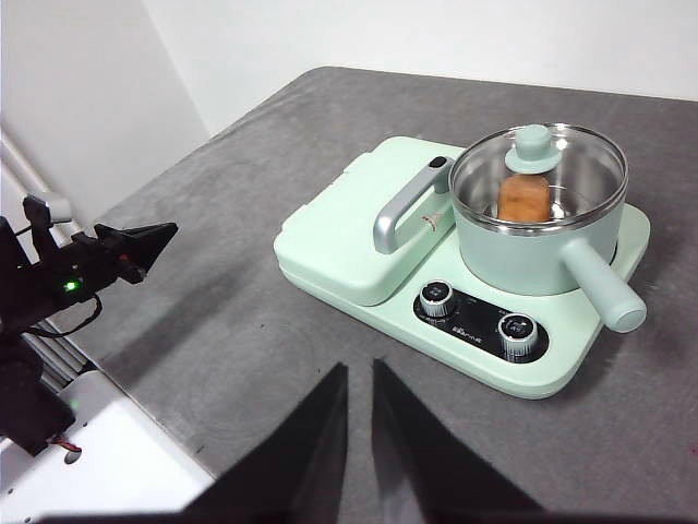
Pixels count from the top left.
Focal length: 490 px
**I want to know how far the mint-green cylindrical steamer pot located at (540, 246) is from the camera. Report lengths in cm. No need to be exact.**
42 cm.

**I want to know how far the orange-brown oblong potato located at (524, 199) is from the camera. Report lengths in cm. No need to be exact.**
45 cm.

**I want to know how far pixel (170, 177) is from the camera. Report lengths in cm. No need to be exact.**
94 cm.

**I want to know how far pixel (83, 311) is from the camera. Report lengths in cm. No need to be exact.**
71 cm.

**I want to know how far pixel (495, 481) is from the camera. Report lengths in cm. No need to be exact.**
7 cm.

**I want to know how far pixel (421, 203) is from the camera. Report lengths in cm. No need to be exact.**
54 cm.

